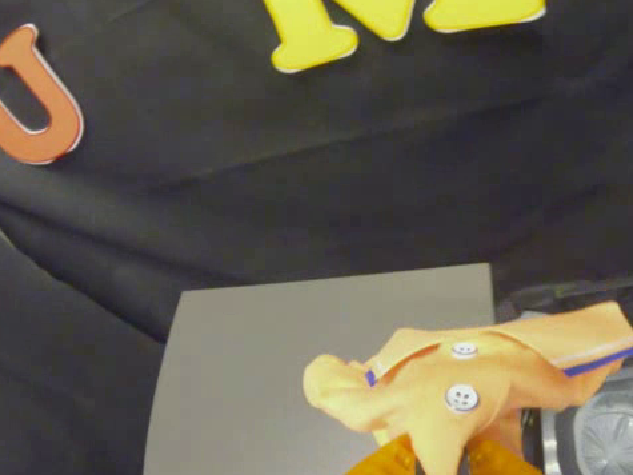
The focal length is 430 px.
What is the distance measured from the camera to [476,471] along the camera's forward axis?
0.334 feet

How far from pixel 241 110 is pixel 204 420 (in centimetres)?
46.2

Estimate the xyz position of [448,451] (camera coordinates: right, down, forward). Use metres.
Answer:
(0.036, 0.076, 0.113)

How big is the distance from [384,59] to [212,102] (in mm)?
251

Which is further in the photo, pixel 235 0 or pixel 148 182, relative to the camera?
pixel 148 182

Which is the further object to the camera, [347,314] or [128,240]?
[128,240]

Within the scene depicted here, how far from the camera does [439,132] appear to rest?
24.38 inches

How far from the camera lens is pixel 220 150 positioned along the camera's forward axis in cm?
67.1

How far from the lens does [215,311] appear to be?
18.06 inches

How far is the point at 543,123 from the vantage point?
1.914ft

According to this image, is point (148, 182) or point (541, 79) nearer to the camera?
point (541, 79)

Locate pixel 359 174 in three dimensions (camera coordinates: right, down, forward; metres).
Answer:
(0.067, -0.120, 0.707)

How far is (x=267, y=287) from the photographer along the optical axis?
45.1 centimetres

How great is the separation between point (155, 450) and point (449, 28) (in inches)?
24.69

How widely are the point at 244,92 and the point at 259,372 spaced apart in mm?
416

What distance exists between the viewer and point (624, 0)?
1.215 ft

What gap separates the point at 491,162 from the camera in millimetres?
667

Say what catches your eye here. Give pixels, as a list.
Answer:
- orange buttoned cloth garment [469, 379]
